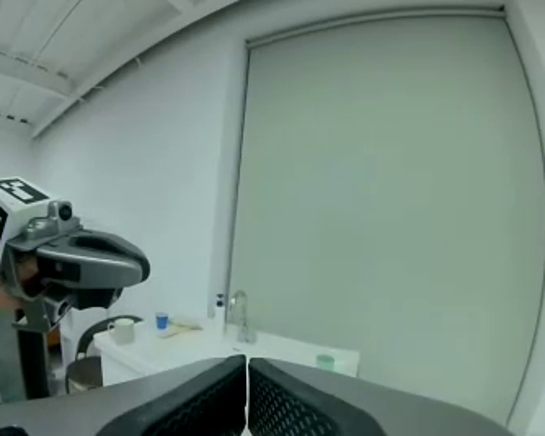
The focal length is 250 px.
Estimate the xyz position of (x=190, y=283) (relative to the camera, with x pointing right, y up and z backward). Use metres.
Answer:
(-0.426, -0.339, -1.207)

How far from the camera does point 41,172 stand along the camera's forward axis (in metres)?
2.566

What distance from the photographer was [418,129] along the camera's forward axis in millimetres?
981

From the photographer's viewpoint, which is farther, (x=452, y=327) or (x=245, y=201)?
(x=245, y=201)

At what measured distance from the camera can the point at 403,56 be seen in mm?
1027

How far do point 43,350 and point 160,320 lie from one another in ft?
2.784

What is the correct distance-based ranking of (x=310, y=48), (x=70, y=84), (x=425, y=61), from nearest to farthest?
(x=425, y=61)
(x=310, y=48)
(x=70, y=84)

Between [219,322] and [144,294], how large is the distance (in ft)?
2.154

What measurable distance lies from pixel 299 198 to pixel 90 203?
175.4 centimetres

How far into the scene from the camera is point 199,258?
1195 millimetres

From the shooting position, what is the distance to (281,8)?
45.25 inches

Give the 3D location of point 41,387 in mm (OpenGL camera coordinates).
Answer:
(-1356, -1001, -901)

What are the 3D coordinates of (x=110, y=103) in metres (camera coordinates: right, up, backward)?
(-1.404, 1.036, -1.815)

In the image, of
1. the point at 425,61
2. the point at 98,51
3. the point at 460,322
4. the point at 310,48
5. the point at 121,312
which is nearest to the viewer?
the point at 460,322

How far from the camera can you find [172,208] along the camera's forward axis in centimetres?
131.2

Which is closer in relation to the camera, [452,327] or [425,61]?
[452,327]

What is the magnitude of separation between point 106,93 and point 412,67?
2378 millimetres

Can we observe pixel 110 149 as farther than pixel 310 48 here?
Yes

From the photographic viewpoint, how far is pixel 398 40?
1.040 m

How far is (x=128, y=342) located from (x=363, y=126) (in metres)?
1.372

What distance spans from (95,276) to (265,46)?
161.2 cm

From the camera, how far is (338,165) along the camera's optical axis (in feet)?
3.654

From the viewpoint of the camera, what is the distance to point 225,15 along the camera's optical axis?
4.333 ft
